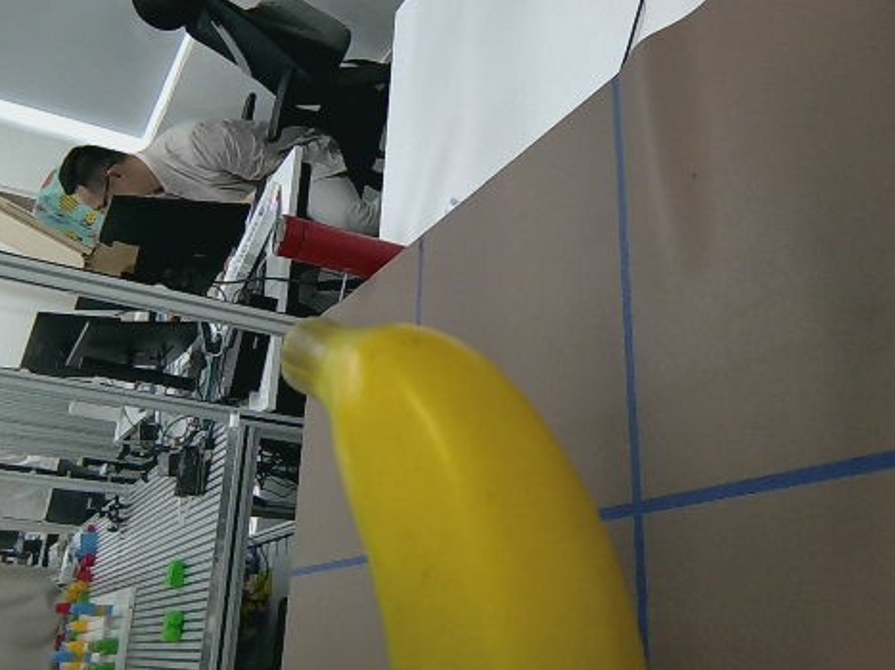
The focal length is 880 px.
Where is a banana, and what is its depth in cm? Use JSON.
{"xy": [501, 590], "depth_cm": 13.1}
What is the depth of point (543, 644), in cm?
12.7
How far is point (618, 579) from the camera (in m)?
0.141
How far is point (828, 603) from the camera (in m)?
0.513
